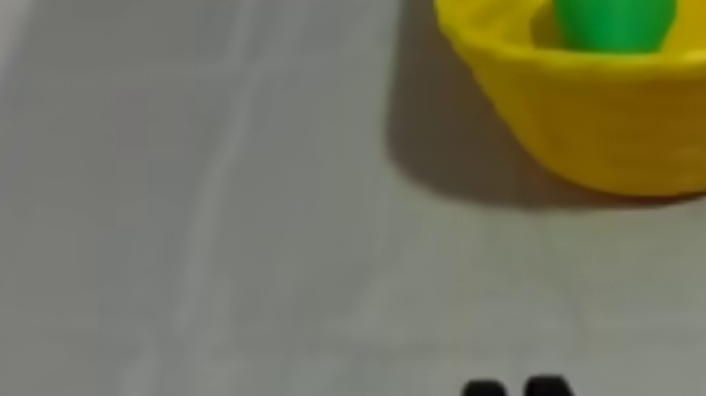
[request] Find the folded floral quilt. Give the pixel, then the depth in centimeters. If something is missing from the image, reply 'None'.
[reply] None
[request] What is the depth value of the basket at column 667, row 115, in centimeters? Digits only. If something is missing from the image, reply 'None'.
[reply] 32.3
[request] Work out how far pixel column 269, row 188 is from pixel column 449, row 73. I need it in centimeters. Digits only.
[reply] 12.0
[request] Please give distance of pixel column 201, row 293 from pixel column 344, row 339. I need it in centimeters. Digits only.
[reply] 8.6
